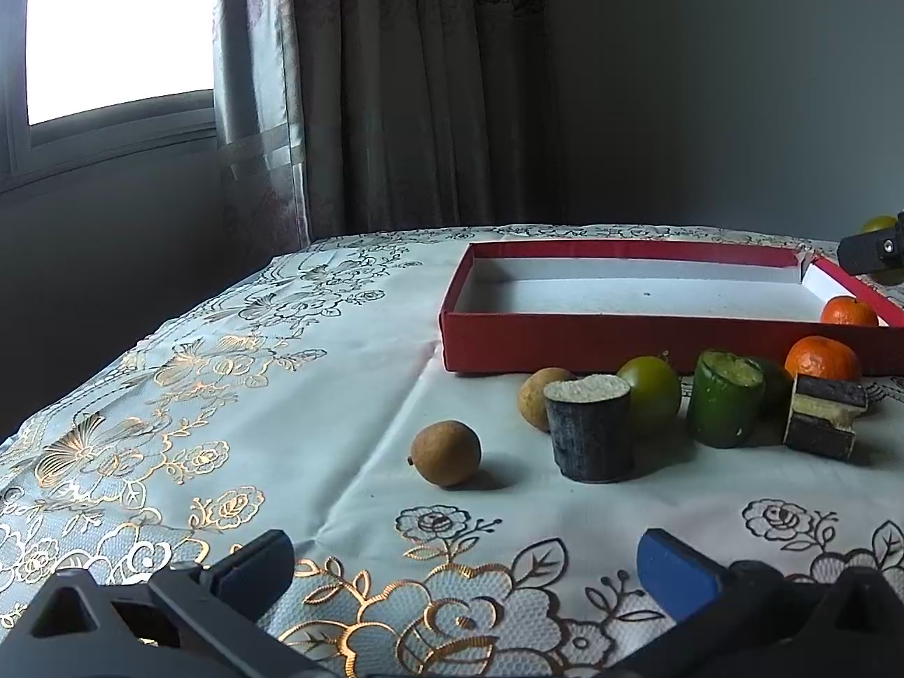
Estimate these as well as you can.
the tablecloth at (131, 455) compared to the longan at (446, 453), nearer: longan
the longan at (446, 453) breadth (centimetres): 2.6
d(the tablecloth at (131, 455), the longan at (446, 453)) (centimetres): 17.0
